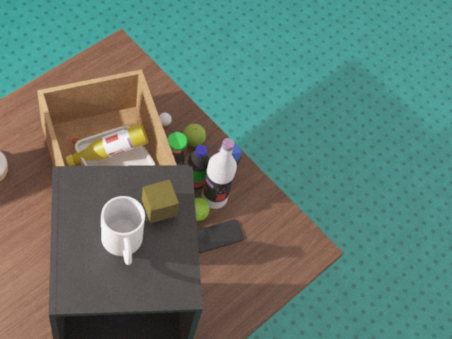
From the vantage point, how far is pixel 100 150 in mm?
2193

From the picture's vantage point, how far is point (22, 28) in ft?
11.82

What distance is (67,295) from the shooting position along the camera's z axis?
141.2 cm

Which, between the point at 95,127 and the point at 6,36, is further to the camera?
the point at 6,36

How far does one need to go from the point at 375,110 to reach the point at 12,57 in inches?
65.67

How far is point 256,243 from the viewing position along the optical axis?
2226mm

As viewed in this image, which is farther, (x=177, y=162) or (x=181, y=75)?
(x=181, y=75)

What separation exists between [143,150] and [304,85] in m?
1.54

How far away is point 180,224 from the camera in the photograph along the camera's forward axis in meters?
1.51

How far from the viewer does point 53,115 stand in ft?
7.50

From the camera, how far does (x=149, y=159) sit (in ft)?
7.43

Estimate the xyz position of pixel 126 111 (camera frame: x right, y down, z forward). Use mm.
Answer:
(-303, -174, 2381)

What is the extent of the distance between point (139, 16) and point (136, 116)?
57.89 inches

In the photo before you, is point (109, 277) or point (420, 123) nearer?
point (109, 277)

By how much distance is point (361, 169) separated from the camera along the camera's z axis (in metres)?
3.47

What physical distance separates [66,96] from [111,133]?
170 millimetres

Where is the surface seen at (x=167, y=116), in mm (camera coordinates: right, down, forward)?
(-174, -157, 2350)

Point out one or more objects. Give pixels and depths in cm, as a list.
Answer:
- phone (219, 235): 221.3 cm
- cube (159, 201): 147.0 cm
